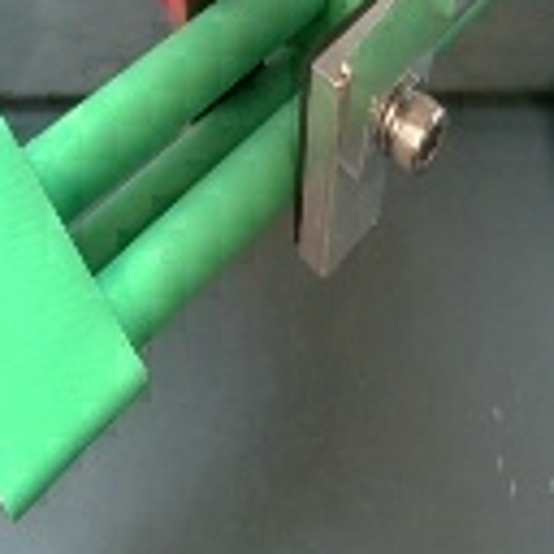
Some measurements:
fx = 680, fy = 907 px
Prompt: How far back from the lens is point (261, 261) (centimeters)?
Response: 25.4

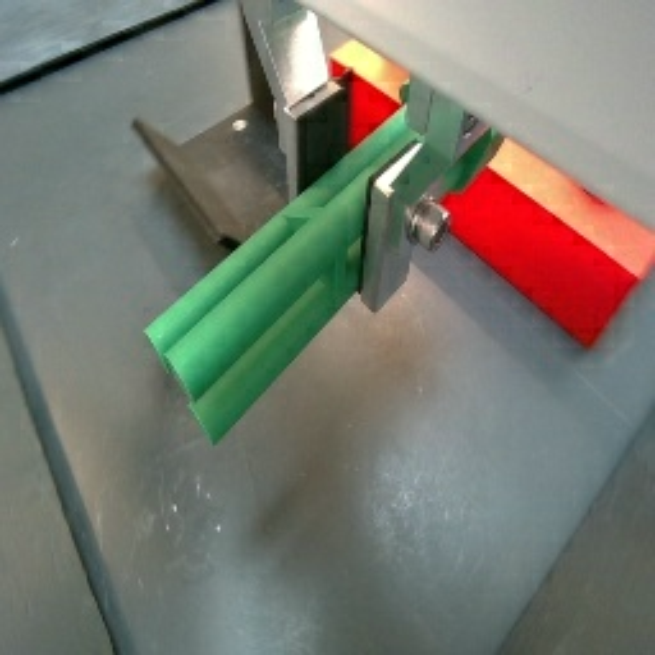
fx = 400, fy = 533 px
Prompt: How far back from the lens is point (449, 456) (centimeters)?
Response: 21.0

